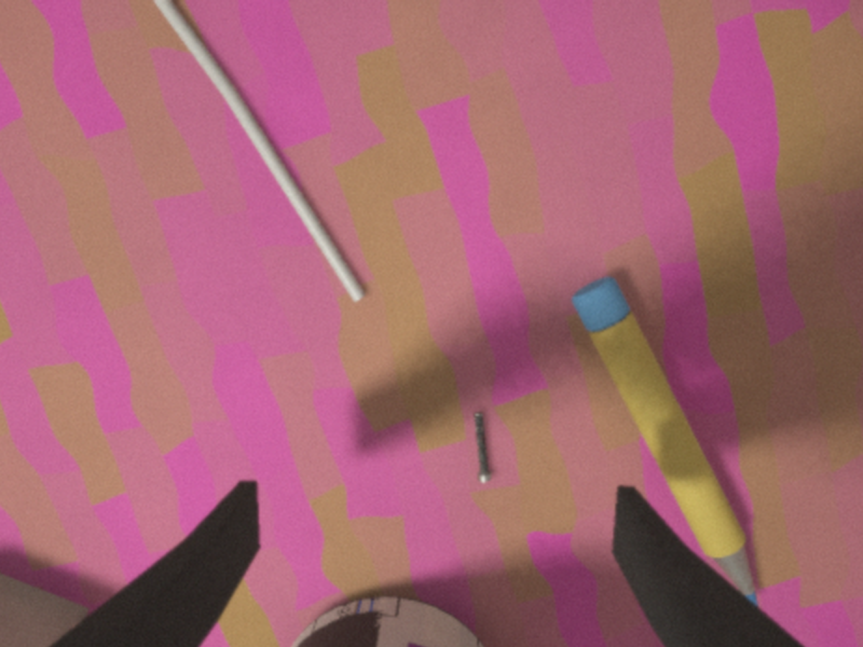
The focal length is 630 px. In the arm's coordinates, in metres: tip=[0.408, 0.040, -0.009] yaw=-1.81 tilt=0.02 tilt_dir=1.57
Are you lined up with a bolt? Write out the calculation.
Bolt: at (481, 450)
Where the gripper would land: (441, 455)
Error right in the picture ~ 0.013 m
Error up in the picture ~ 0.003 m
Picture right, in the arm's axes = (cos(yaw), sin(yaw)) = (cos(-1.81), sin(-1.81)) = (-0.237, -0.972)
Picture up, in the arm's axes = (-sin(yaw), cos(yaw)) = (0.972, -0.237)
Move = error right * picture right + error up * picture up = 0.013 * (-0.237, -0.972) + 0.003 * (0.972, -0.237) = (0.000, -0.013) m
Goal = tip + move = (0.408, 0.040) + (0.000, -0.013) = (0.408, 0.027) m
Distance to move = sqrt(0.000**2 + (-0.013)**2) = 0.013 m
Lined up (within 0.02 m)? 0.013 < 0.02, so yes
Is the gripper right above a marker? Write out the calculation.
Marker: at (664, 427)
Where the gripper would land: (441, 455)
Error right in the picture ~ 0.065 m
Error up in the picture ~ 0.015 m
Picture right, in the arm's axes = (cos(yaw), sin(yaw)) = (cos(-1.81), sin(-1.81)) = (-0.237, -0.972)
Picture up, in the arm's axes = (-sin(yaw), cos(yaw)) = (0.972, -0.237)
Move = error right * picture right + error up * picture up = 0.065 * (-0.237, -0.972) + 0.015 * (0.972, -0.237) = (-0.001, -0.067) m
Goal = tip + move = (0.408, 0.040) + (-0.001, -0.067) = (0.407, -0.027) m
Distance to move = sqrt((-0.001)**2 + (-0.067)**2) = 0.067 m
Lined up (within 0.02 m)? 0.067 >= 0.02, so no
